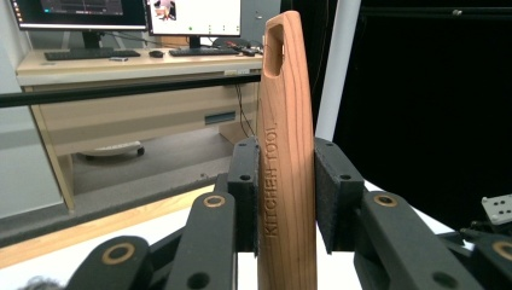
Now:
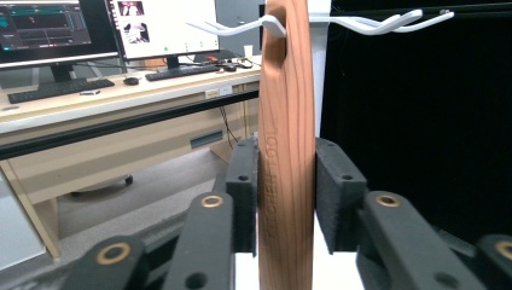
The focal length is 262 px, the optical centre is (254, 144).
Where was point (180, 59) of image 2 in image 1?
[202, 41]
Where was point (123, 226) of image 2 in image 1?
[134, 190]
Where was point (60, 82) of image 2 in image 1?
[90, 49]
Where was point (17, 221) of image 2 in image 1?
[42, 169]
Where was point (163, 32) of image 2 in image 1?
[191, 11]
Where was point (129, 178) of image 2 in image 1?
[141, 149]
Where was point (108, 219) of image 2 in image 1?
[119, 182]
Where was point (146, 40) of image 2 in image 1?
[173, 18]
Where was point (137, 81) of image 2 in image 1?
[161, 54]
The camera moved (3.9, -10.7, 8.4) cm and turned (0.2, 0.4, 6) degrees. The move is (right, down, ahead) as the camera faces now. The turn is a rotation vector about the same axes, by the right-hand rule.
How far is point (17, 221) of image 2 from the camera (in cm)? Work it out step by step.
In image 1: (42, 169)
Lens distortion: small
Corrected for the turn = (42, 169) rotated by (-0.2, -0.4, -6) degrees = (43, 192)
Parallax in y = 192 - 221 = -29 px
Pixels from centre = 192 - 144 = 48 px
Depth = (focal length * move down - pixels from centre * move ahead) / parallax = (262 * (-10.7) - 48 * 8.4) / (-29) = (-2803.4 - 403.2) / (-29) = -3206.6 / (-29) = 110.6 cm
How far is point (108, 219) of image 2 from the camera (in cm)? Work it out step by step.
In image 1: (119, 182)
Lens distortion: small
Corrected for the turn = (119, 182) rotated by (-0.2, -0.4, -6) degrees = (121, 197)
Parallax in y = 197 - 219 = -22 px
Pixels from centre = 197 - 144 = 53 px
Depth = (focal length * move down - pixels from centre * move ahead) / parallax = (262 * (-10.7) - 53 * 8.4) / (-22) = (-2803.4 - 445.2) / (-22) = -3248.6 / (-22) = 147.7 cm
